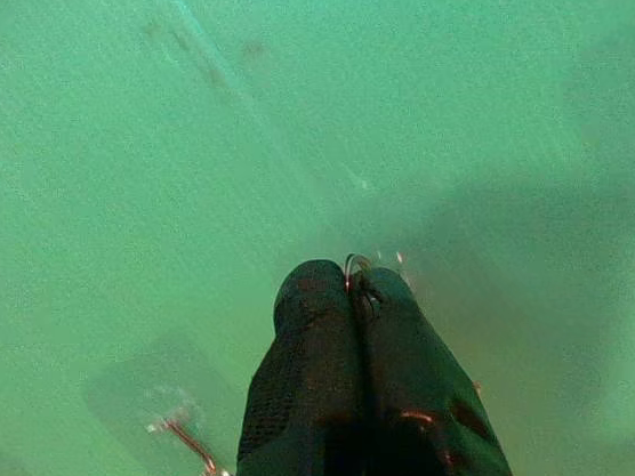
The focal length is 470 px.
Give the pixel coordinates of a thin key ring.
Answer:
[351, 263]

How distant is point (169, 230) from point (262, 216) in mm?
28

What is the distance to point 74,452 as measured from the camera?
17.2 cm

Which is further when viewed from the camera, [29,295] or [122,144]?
[29,295]

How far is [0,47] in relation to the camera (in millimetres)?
119

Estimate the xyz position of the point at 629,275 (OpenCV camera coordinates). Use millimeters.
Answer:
(78, 9, 116)

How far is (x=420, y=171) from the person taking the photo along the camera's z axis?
11.5 cm

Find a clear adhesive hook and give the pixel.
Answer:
[187,459]

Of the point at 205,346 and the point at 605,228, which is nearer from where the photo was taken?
the point at 605,228

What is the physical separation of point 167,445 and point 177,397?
0.077 feet

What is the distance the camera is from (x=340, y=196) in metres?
0.120

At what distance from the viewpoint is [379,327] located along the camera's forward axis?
0.071m

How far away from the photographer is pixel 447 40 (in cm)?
10.4

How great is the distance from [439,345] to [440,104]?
62 millimetres

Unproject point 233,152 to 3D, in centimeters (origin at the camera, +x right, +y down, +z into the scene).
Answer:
(-2.2, -2.2, 12.0)

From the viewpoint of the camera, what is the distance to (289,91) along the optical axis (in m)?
0.113

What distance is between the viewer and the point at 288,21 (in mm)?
107

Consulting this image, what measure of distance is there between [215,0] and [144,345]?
0.336 feet

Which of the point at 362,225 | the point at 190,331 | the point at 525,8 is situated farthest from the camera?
the point at 190,331
